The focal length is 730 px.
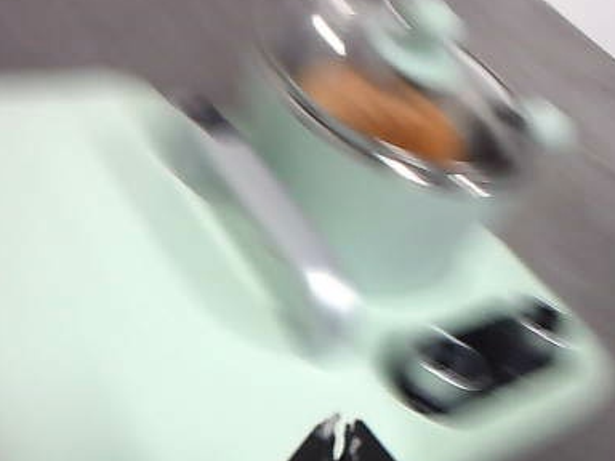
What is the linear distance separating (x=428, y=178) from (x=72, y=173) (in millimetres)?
172

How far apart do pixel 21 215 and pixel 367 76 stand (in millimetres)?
201

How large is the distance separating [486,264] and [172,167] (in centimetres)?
20.5

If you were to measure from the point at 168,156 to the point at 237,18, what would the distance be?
1.173 feet

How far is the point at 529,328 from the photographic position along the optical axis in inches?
15.58

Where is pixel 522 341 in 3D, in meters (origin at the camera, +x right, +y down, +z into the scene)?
(0.121, 0.062, 0.400)

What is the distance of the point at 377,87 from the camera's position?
16.08 inches

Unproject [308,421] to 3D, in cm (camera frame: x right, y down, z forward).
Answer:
(0.0, 7.8, 29.3)

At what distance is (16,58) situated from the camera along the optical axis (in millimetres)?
557

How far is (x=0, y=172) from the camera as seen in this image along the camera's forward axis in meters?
0.344

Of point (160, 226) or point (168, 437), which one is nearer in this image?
point (168, 437)

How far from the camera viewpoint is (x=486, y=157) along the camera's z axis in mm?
444

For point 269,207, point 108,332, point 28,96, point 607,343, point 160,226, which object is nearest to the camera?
point 108,332

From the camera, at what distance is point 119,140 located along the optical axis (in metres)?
0.390

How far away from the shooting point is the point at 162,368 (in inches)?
11.44

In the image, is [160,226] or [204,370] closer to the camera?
[204,370]

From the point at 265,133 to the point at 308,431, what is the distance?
173mm

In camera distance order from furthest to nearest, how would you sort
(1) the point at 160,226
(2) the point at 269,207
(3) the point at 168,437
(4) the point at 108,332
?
(1) the point at 160,226, (2) the point at 269,207, (4) the point at 108,332, (3) the point at 168,437

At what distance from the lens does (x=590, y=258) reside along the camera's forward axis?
1.999 feet

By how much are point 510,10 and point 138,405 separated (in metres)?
0.844

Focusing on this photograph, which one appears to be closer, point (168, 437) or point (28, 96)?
point (168, 437)

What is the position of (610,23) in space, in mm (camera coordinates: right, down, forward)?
(539, -368, 1299)

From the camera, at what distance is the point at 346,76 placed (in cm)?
41.7
